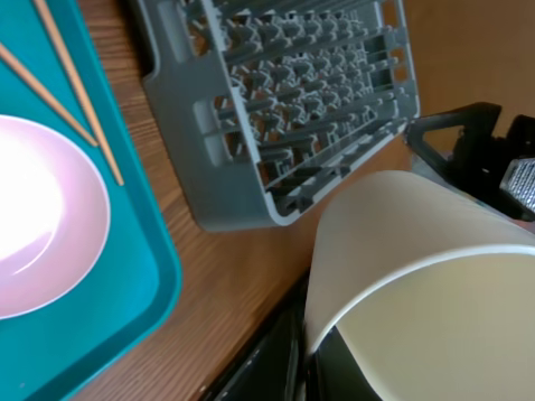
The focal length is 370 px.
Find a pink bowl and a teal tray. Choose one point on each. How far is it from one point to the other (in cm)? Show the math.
Pink bowl: pixel (27, 194), depth ≈ 25.4 cm
Teal tray: pixel (27, 356), depth ≈ 25.9 cm
Gap in the image plane ≈ 11.7 cm
Depth gap = 25.9 - 25.4 = 0.5 cm
Total distance = √(gap in the image plane² + depth gap²) = √(11.7² + 0.5²) = 11.7 cm
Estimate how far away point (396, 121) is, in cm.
66.3
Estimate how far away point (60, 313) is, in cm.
27.7
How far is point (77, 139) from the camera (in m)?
0.29
